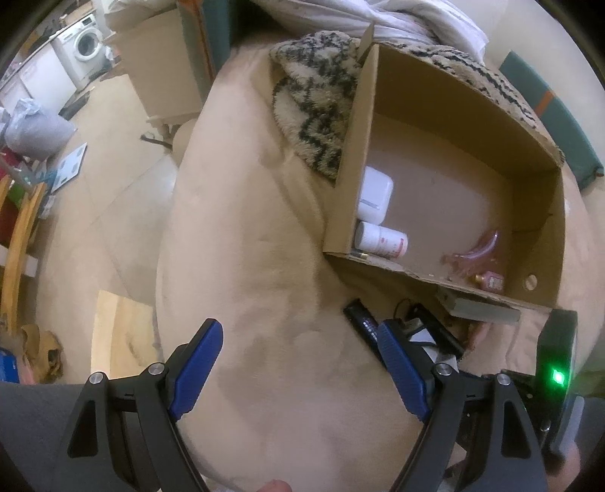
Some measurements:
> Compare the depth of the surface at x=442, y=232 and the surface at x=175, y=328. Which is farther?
the surface at x=442, y=232
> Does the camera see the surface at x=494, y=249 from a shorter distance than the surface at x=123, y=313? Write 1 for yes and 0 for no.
1
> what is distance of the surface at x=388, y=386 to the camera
approx. 19.0 cm
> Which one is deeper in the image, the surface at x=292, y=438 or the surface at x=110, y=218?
the surface at x=110, y=218
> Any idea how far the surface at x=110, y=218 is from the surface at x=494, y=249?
approx. 113.8 cm
